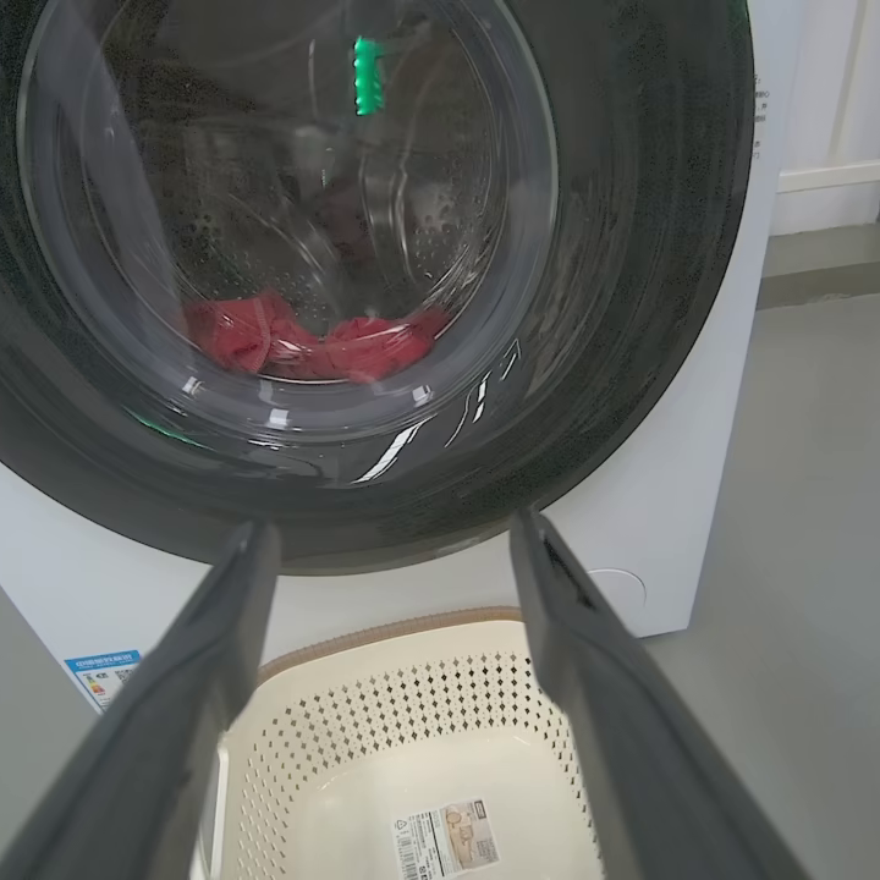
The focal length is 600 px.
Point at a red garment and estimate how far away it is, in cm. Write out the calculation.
Pixel: (247, 331)
Opposite edges: (188, 321), (428, 351)
Span in pixels = √((428 - 188)² + (351 - 321)²) = 242 px
True span ≈ 18.0 cm
Depth = focal length × true span / span in pixels = 600 × 18.0 / 242 = 44.6 cm
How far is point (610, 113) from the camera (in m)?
0.303
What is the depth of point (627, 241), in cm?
33.0
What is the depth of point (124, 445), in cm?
36.8
